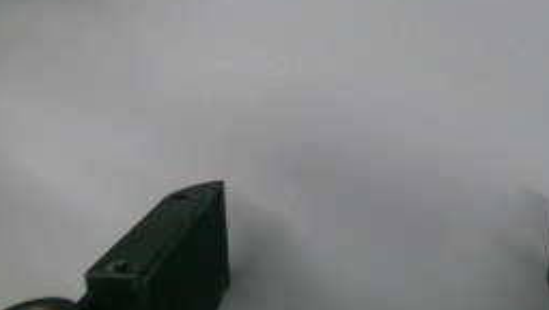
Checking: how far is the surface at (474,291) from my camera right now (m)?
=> 0.095 meters or so.
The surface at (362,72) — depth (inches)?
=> 5.2 inches or so.
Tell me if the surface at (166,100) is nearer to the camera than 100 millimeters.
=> no
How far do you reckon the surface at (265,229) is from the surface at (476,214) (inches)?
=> Estimated: 2.0 inches.
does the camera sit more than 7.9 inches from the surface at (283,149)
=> no
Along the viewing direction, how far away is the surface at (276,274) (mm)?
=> The surface at (276,274) sits about 103 millimeters away.
